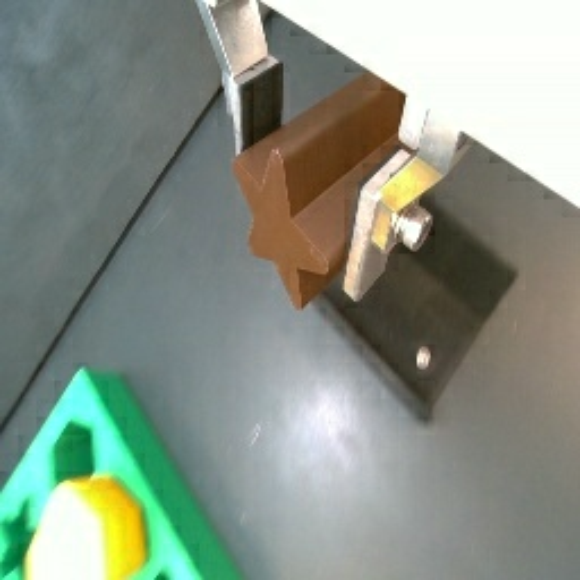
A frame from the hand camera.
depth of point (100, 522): 24.3 centimeters
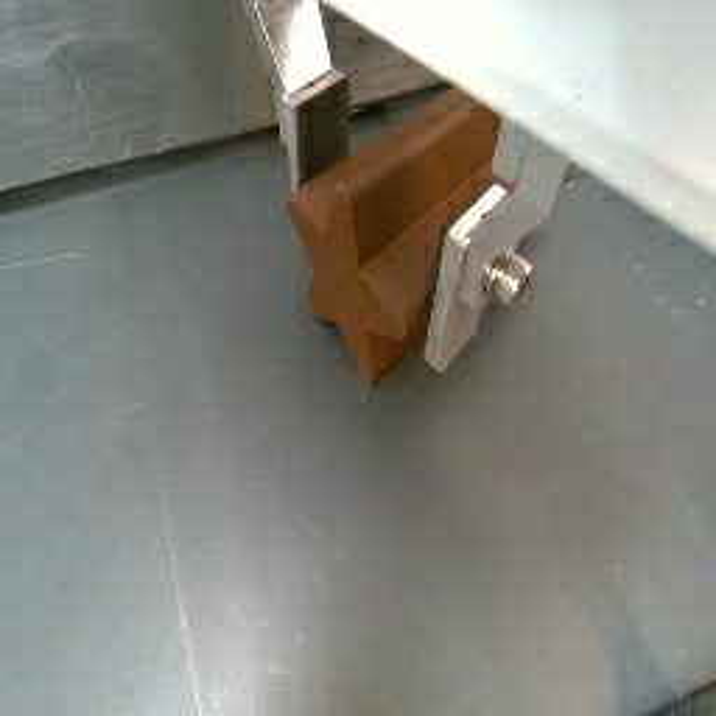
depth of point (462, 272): 10.8 centimeters
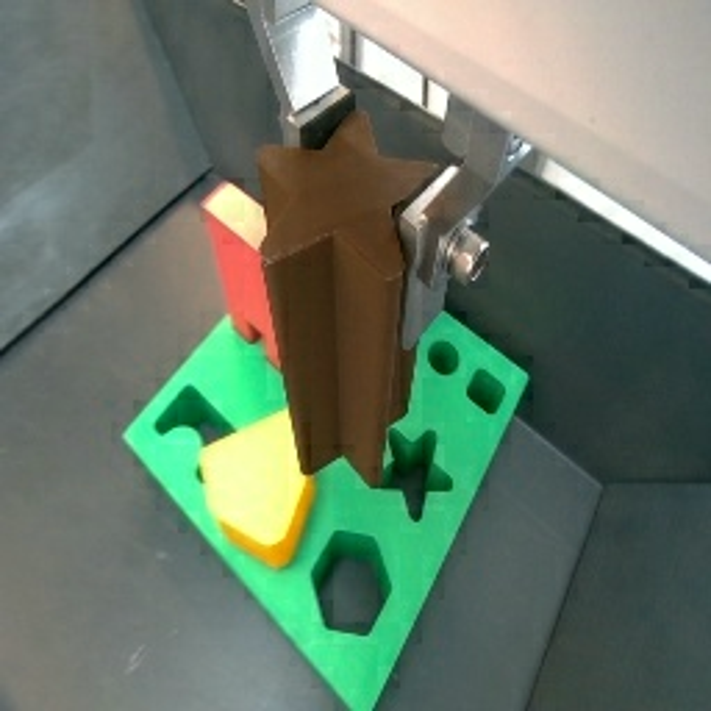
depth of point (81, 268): 45.1 centimeters
